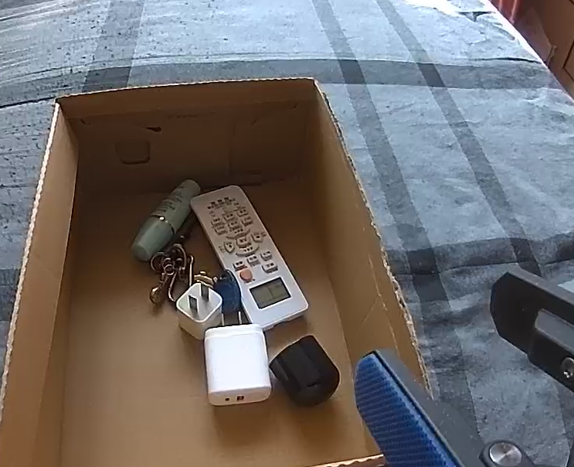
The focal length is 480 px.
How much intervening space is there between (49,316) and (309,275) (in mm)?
212

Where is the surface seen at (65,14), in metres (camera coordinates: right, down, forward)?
(-0.333, -0.351, 0.634)

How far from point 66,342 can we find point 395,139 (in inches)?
15.26

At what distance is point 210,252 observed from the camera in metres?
0.40

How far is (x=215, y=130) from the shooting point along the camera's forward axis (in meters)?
0.40

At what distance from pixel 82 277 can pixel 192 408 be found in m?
0.14

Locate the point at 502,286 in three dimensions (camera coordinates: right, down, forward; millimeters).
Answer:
(61, 14, 122)

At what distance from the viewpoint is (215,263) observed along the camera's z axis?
391mm

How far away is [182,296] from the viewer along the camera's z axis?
1.103 ft

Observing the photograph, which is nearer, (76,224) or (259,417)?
(259,417)

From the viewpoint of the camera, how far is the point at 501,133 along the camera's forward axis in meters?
0.54

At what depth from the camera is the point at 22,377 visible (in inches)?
8.48

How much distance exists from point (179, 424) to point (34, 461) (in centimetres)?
10.9

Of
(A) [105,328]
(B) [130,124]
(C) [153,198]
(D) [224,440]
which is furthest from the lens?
(C) [153,198]

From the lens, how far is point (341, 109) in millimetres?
534

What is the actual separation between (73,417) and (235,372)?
11.9cm

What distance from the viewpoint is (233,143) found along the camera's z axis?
0.41 metres

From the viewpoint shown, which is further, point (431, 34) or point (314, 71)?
point (431, 34)

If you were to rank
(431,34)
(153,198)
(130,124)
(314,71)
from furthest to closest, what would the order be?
(431,34) > (314,71) > (153,198) > (130,124)

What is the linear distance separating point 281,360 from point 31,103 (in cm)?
43.1

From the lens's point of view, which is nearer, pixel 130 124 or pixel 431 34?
pixel 130 124

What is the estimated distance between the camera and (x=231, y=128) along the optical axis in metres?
0.40

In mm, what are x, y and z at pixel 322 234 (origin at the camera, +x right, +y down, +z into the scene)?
(31, 1, 411)
